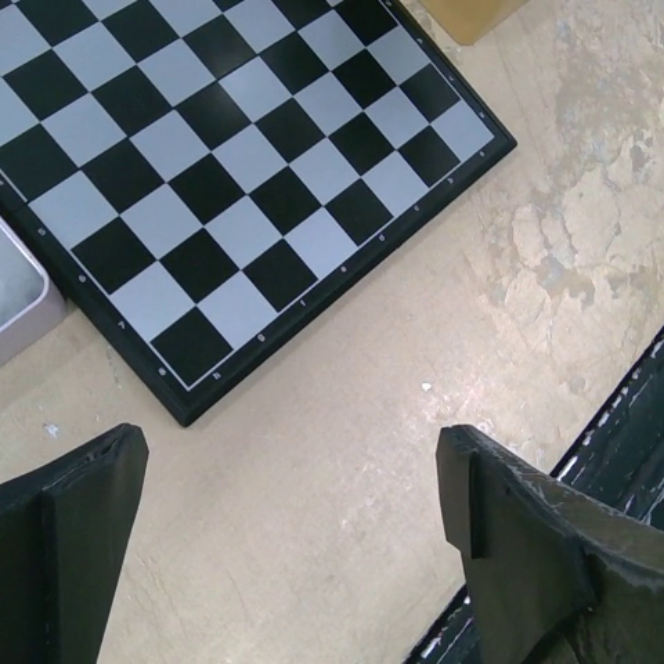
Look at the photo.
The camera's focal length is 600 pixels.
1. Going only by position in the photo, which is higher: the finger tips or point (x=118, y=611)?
the finger tips
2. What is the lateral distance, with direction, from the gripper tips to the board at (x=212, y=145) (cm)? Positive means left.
6
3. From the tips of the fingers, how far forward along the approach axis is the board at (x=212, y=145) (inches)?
9
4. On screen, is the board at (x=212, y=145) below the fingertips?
no
